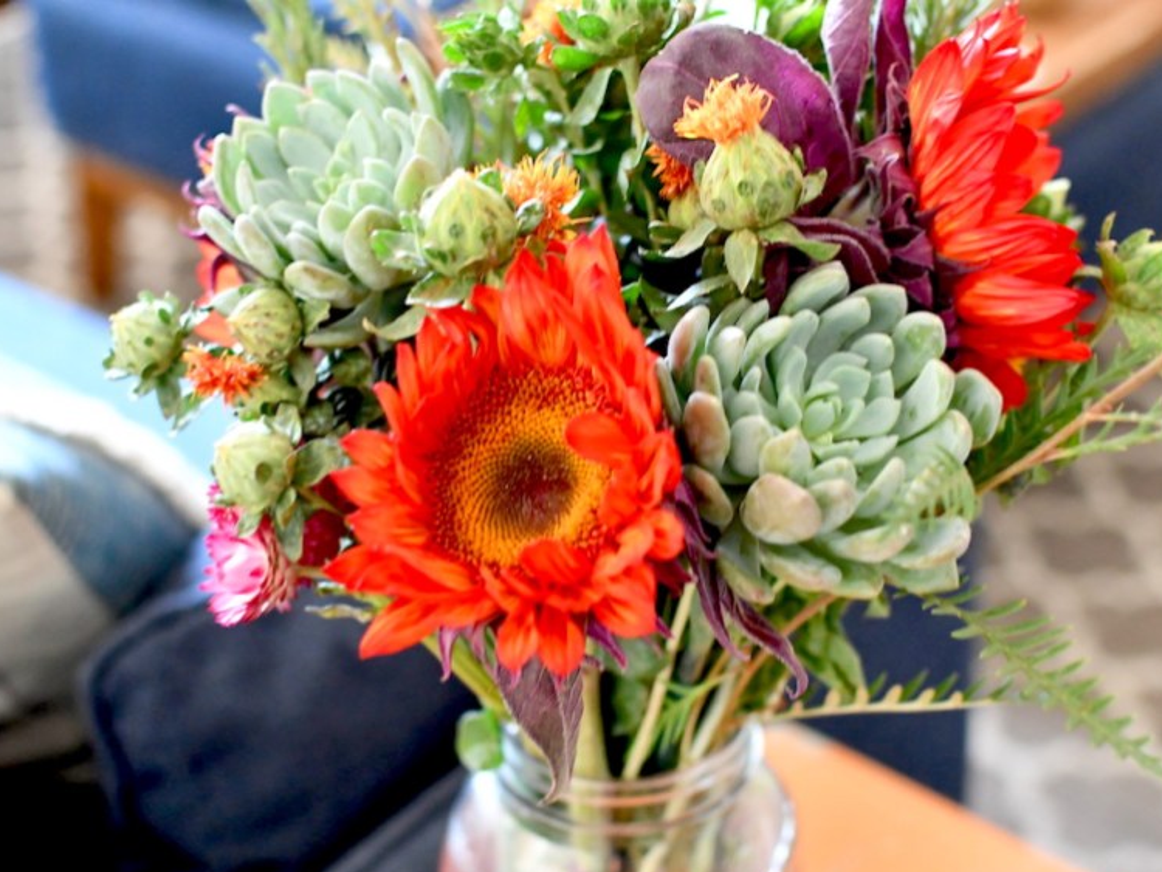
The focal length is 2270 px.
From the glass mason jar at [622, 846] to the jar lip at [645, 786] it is 28 millimetres.
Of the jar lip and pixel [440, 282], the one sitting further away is the jar lip.
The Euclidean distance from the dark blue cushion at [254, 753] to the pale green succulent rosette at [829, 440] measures 337 millimetres.
